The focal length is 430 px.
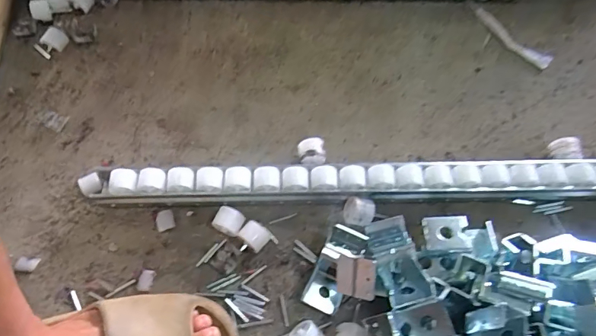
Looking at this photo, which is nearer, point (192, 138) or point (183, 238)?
point (183, 238)

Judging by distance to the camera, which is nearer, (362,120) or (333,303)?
(333,303)

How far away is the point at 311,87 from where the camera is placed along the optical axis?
2.127ft

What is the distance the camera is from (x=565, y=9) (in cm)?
70.3

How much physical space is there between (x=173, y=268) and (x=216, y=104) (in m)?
0.245

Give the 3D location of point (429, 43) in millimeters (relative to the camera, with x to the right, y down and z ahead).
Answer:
(197, -185, 677)

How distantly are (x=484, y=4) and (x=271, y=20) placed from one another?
1.098 ft

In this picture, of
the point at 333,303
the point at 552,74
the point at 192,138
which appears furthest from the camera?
the point at 552,74

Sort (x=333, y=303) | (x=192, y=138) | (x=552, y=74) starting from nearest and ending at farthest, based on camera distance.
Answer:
(x=333, y=303) < (x=192, y=138) < (x=552, y=74)

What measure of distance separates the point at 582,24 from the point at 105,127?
731mm

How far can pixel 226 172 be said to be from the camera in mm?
532

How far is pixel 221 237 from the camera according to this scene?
21.26 inches

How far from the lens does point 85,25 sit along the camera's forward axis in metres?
0.695

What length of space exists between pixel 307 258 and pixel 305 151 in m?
0.141

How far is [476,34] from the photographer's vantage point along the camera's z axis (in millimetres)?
686

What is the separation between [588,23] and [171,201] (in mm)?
676

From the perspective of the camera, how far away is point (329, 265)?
0.524m

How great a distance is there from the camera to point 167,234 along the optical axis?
53.9cm

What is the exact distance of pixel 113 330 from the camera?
1.328 ft

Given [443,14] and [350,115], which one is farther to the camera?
[443,14]

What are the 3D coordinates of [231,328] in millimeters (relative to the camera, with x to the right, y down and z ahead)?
(-74, 177, 453)

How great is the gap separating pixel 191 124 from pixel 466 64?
1.355 ft

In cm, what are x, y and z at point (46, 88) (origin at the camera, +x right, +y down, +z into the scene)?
(-37.7, -11.7, 63.8)
